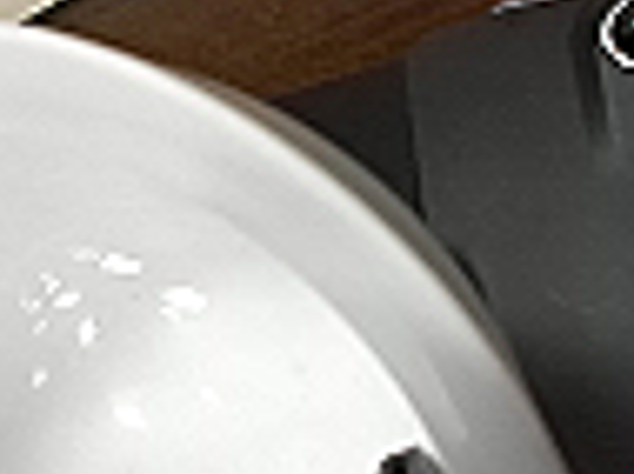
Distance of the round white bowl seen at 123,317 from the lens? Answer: From the lens, the round white bowl seen at 123,317 is about 6.4 inches away.
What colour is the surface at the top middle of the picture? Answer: Brown
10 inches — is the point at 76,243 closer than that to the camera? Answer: Yes
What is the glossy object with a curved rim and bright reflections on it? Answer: A bowl or similar dish
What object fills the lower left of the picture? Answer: A bowl or similar round dish
